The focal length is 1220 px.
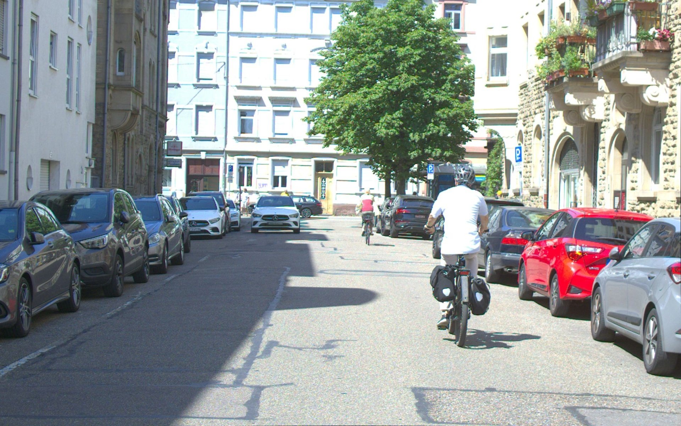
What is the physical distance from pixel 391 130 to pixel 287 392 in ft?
146

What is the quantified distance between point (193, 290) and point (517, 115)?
26930 millimetres

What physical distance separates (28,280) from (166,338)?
1.52 m

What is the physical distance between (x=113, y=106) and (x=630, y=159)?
22253 millimetres

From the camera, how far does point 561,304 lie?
643 inches

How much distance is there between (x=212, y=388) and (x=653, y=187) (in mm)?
19536

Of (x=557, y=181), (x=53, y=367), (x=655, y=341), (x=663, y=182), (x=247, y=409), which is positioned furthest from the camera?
(x=557, y=181)

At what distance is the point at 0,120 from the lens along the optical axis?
29114 mm

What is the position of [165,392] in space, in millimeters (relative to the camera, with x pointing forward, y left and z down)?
(9167, 1301, 1378)

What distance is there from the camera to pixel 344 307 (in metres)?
16.2

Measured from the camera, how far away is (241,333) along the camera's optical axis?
13.3 m

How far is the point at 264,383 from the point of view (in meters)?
9.83

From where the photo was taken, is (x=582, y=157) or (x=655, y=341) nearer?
(x=655, y=341)

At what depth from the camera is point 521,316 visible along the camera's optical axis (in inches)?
632

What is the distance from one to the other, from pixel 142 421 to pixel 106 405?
0.70m

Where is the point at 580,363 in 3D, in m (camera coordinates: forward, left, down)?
(11.71, -2.33, 1.48)

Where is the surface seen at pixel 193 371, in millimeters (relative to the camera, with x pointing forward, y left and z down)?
(10425, 1244, 1385)

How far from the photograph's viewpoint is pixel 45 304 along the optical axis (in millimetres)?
13261

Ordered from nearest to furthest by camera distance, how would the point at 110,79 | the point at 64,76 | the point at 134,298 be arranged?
the point at 134,298, the point at 64,76, the point at 110,79

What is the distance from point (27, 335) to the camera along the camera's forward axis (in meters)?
12.5

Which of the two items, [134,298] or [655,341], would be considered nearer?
[655,341]

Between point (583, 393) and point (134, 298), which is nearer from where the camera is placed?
point (583, 393)

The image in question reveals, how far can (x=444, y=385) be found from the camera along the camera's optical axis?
9.99m
